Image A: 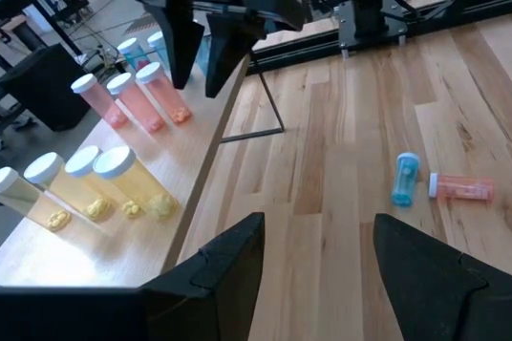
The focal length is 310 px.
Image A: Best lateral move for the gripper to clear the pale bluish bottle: left.
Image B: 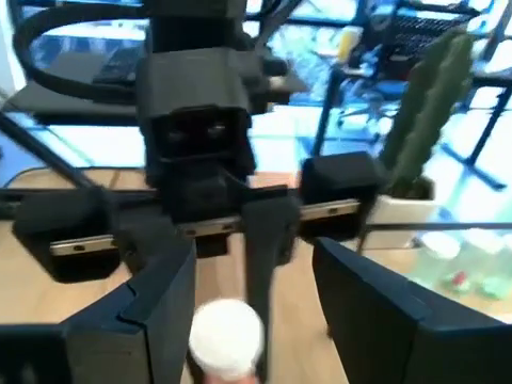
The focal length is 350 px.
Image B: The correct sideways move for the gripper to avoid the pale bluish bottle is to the left.
